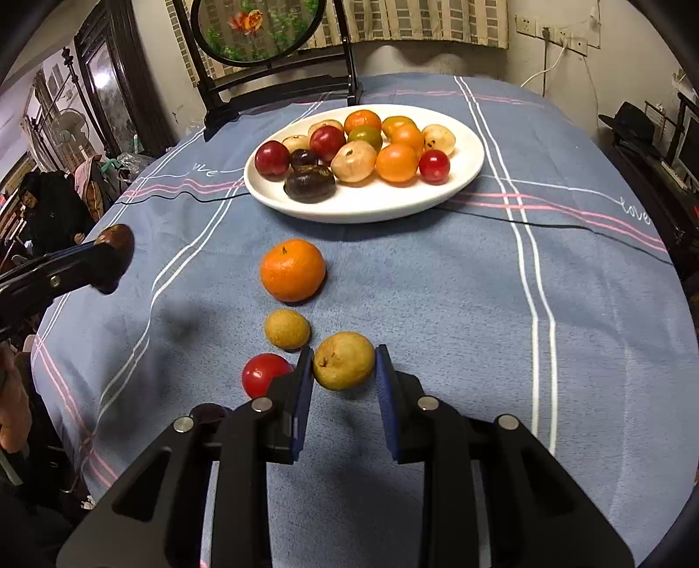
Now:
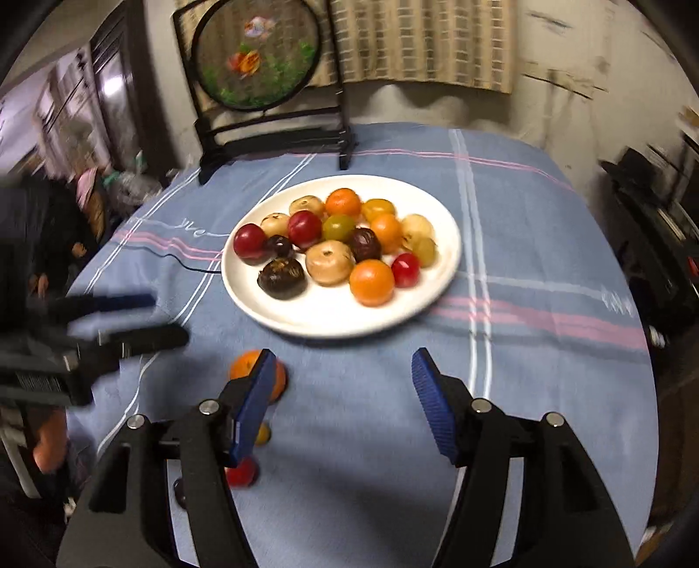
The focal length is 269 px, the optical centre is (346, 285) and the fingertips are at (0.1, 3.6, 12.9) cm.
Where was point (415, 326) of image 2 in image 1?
[454, 214]
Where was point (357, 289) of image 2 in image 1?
[388, 169]
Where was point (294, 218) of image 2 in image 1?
[316, 133]
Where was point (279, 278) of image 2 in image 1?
[309, 178]
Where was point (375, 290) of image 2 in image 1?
[407, 167]
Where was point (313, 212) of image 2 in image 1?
[335, 127]
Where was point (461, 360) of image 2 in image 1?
[506, 240]
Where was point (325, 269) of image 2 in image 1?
[353, 166]
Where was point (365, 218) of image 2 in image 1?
[386, 133]
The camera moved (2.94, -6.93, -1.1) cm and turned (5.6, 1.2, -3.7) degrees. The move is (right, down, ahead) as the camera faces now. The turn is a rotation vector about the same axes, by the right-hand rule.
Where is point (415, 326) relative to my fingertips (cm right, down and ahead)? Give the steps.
Same point in image 1: (454, 214)
Lens distortion: too large to triangulate
Depth: about 22.4 cm
Right of the camera: about 5.9 cm
Down from the camera: about 3.5 cm
From the fingertips = (right, down, depth) - fingertips = (5.9, 3.5, 22.4) - (0.1, 3.6, 12.9) = (5.8, -0.1, 9.5) cm
Between the fingers? no
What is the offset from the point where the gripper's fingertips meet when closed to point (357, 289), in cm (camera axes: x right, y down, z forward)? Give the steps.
Same point in image 1: (388, 169)
Lens distortion: too large to triangulate
Depth: about 22.5 cm
Right of the camera = (x - centre x) * depth / focal length = (357 - 346) * 22.5 / 269 = 0.9 cm
Down from the camera = (y - centre y) * depth / focal length = (289 - 285) * 22.5 / 269 = 0.3 cm
From the fingertips = (right, down, depth) - fingertips = (0.9, 0.3, 22.5) - (0.1, 3.6, 12.9) = (0.8, -3.3, 9.6) cm
Between the fingers? no
